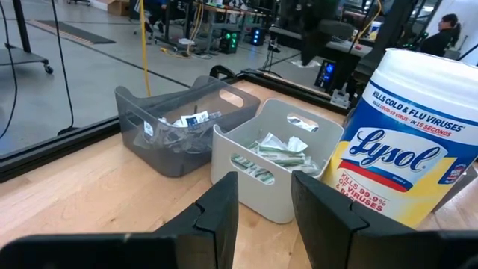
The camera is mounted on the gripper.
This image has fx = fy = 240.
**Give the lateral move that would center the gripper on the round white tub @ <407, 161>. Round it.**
5 in right

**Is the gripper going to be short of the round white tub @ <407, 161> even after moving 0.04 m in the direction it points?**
yes

